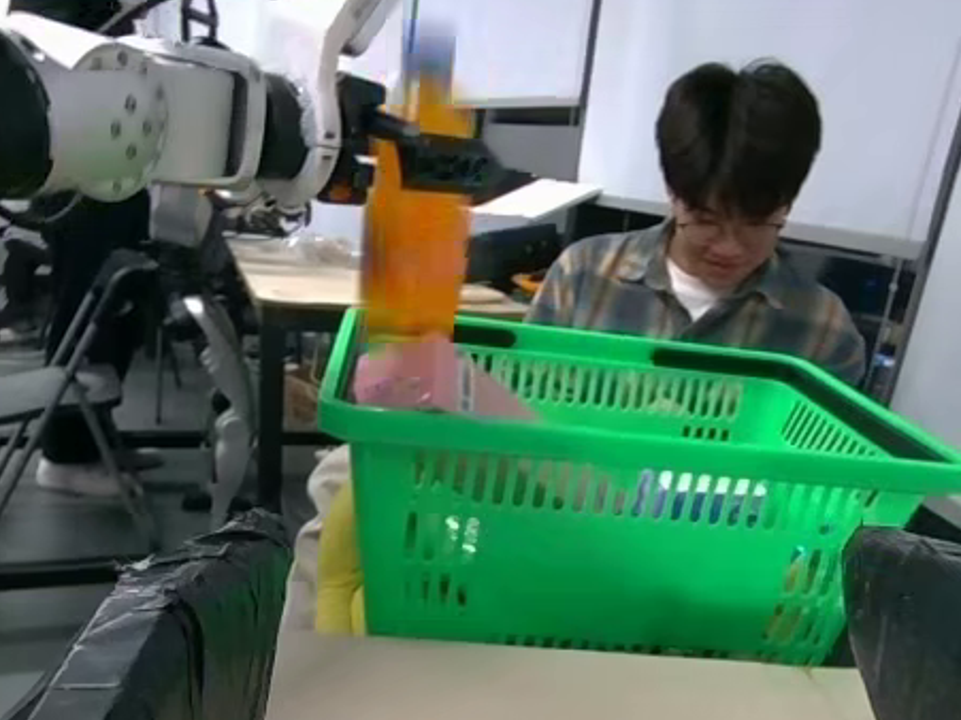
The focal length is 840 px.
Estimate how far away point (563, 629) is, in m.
0.56
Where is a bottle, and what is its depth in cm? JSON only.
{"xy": [414, 228], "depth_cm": 49.0}
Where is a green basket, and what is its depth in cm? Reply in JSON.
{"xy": [589, 516], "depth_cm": 53.3}
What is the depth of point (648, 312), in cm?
119.9
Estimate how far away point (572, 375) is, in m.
0.78
